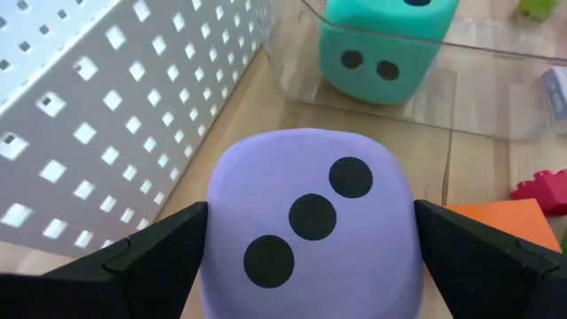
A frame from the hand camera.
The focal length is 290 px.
Q1. Someone says the orange card at column 515, row 216 is nearer to the camera than the purple die at column 312, row 257. Are they right?
A1. No

Q2. Which vertical line of a 3x3 composition grid lies closer to the teal die at column 375, row 63: right or left?
A2. Right

Q3. For someone looking through this camera's viewfinder, is the teal die at column 375, row 63 on their right or left?
A3. Right

Q4. Taking error as where the robot ended minus where it should be, in image x increasing rightward: if it should be at the orange card at column 515, row 216 but ended at the purple die at column 312, row 257, is the error positive or negative?
A4. Negative

Q5. Cropping slivers off the image's lower edge, which object is lost sooner, the purple die at column 312, row 257 or the teal die at column 375, row 63?
A5. The purple die

Q6. When the orange card at column 515, row 216 is spotted before the purple die at column 312, row 257 during a straight side-to-side glance across the photo, toward which side, right or left, is the glance moving?
A6. Left

